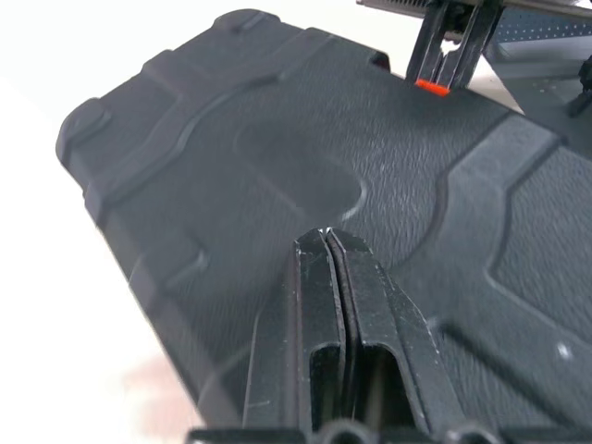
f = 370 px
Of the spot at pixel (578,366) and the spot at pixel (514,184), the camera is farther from the spot at pixel (514,184).
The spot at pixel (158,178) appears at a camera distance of 0.134 meters.
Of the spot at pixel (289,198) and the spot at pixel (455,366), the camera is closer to the spot at pixel (455,366).
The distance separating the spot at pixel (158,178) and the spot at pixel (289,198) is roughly 0.051 meters.
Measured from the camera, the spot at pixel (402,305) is 0.067 meters away.
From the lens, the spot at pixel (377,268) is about 0.075 meters away.
